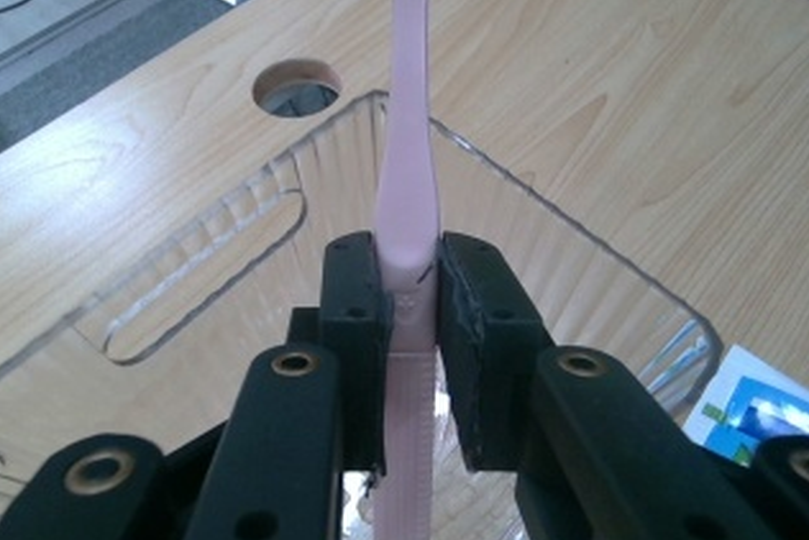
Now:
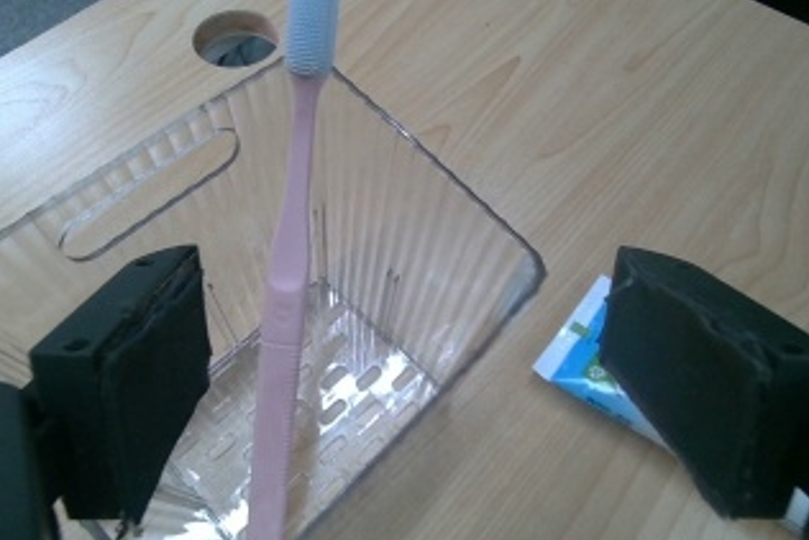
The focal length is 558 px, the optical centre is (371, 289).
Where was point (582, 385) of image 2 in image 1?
hidden
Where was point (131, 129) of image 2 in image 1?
[189, 186]
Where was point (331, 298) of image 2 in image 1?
hidden
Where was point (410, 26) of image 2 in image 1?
[483, 67]
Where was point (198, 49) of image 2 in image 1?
[257, 100]
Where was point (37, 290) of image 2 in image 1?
[80, 405]
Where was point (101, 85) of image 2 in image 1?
[158, 141]
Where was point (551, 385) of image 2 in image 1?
hidden
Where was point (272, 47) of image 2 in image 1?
[334, 94]
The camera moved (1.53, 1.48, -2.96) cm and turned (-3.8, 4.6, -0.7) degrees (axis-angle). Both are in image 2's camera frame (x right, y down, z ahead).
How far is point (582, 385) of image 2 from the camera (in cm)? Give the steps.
In image 1: hidden, so can't triangulate
Estimated depth ~ 21.7 cm
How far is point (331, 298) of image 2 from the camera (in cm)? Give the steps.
In image 1: hidden, so can't triangulate
Estimated depth ~ 24.2 cm
